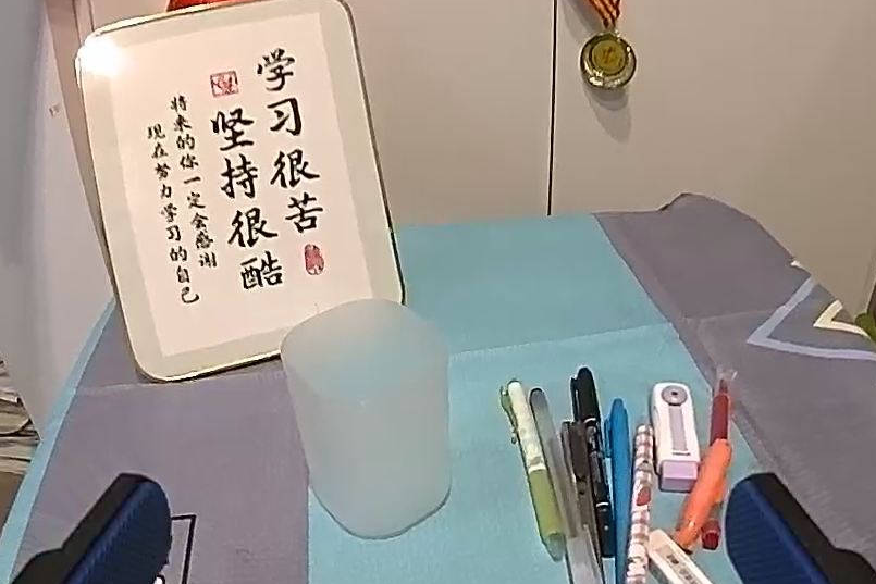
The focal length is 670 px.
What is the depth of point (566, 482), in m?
0.34
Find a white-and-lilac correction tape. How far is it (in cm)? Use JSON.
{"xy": [674, 436], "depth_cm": 35.4}
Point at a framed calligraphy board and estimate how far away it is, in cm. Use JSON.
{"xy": [236, 184], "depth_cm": 42.0}
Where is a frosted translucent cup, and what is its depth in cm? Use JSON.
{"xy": [369, 423], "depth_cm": 27.4}
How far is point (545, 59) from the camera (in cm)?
70.7
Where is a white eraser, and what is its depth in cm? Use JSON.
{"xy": [690, 583], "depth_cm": 27.5}
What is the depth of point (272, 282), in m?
0.43
